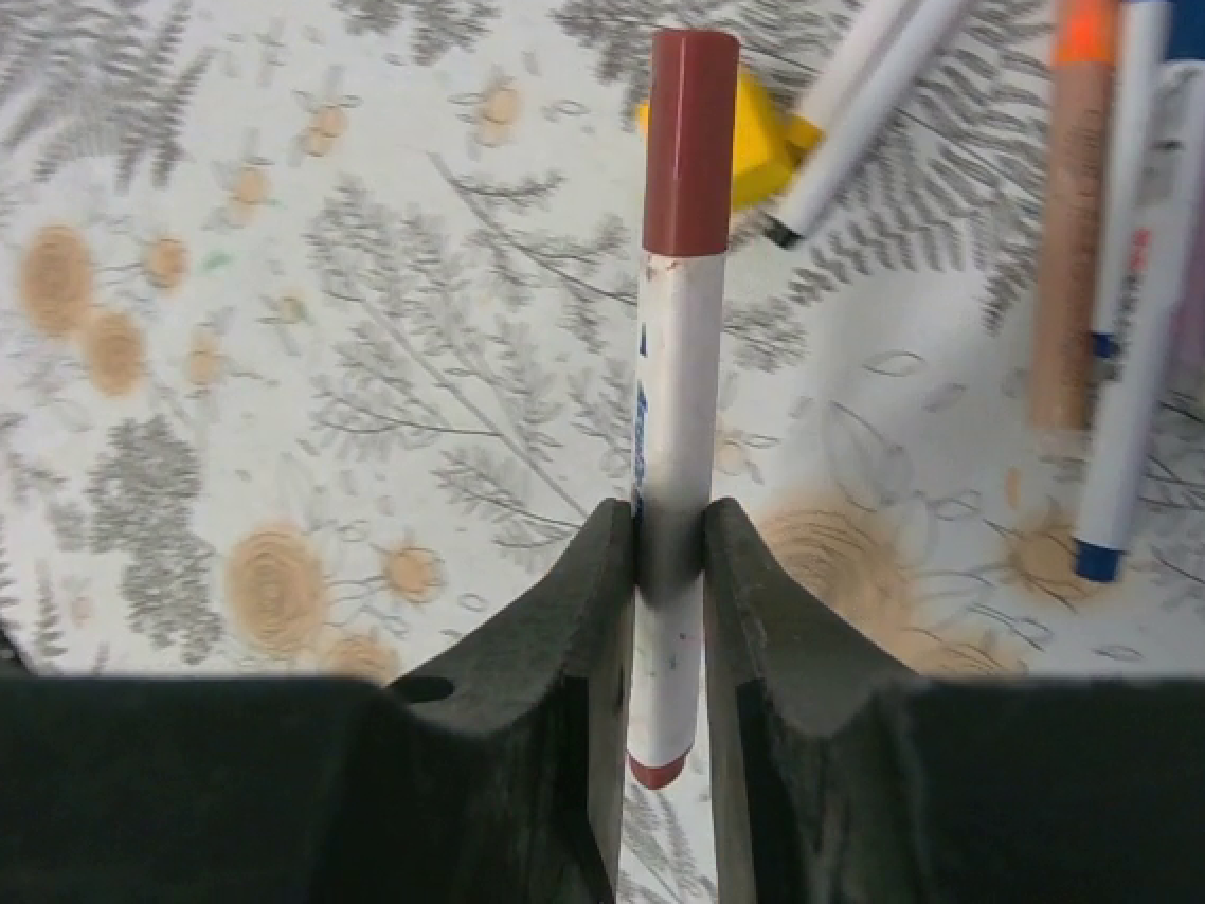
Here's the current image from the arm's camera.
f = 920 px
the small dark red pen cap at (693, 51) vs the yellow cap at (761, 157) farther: The yellow cap.
